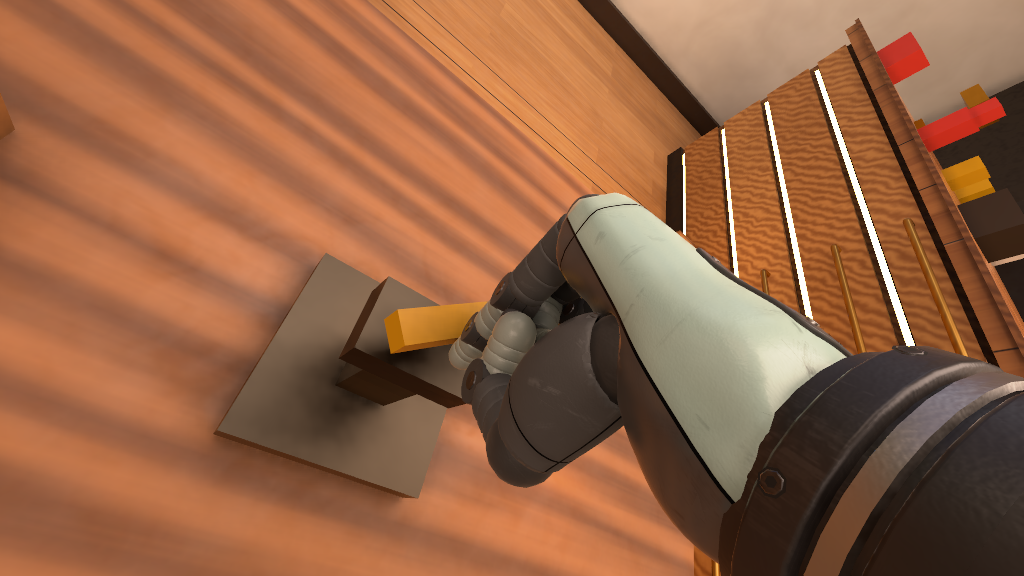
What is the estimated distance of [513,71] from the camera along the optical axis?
1997mm

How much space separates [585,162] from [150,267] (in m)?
2.034

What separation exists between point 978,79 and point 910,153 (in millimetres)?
2034

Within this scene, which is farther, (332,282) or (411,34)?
(411,34)

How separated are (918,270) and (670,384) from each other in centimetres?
173.8

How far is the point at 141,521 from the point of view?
22.4 centimetres

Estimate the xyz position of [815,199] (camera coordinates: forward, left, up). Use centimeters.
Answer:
(172.2, -122.8, 35.8)

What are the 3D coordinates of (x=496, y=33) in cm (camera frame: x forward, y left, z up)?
(201.9, 7.4, 120.7)

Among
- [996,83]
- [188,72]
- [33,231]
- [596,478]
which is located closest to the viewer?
[33,231]

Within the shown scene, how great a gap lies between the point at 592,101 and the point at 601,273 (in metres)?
2.530

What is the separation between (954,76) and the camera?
263.6cm

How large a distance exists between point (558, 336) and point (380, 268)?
28.3 cm

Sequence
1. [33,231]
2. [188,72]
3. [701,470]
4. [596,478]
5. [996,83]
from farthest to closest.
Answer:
[996,83] > [596,478] > [188,72] > [33,231] > [701,470]

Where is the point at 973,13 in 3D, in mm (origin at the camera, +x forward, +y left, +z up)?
(2377, -2578, 1533)

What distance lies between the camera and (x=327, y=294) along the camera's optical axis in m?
0.298

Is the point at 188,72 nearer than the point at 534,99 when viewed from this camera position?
Yes

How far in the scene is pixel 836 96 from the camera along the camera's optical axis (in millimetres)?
1904

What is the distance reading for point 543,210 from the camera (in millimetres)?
518

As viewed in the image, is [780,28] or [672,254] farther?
[780,28]

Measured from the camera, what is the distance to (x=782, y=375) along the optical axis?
0.070m

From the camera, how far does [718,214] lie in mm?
2112

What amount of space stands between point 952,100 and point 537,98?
111.05 inches

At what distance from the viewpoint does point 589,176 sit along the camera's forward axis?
6.859ft
